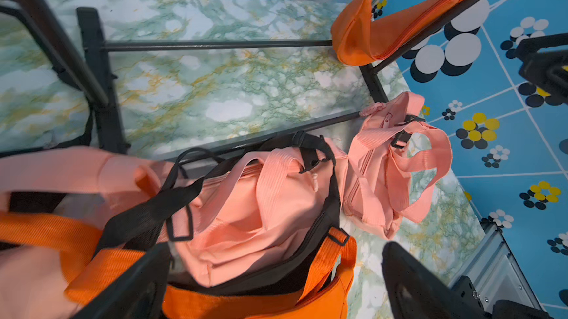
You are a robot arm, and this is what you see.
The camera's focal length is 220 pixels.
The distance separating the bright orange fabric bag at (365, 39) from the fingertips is 43.2cm.
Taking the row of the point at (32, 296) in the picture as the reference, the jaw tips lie above it.
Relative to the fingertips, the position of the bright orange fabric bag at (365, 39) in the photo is higher.
